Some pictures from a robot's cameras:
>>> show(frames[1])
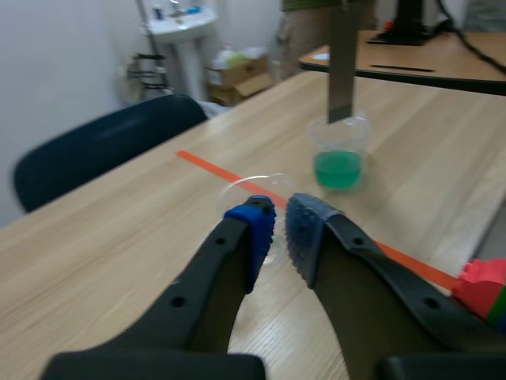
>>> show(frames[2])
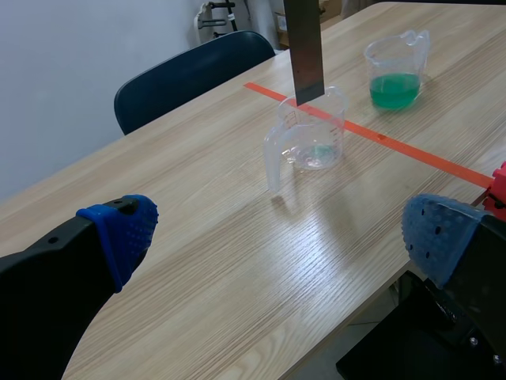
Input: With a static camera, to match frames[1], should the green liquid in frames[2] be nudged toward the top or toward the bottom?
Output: toward the bottom
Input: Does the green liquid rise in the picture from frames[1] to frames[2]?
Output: yes
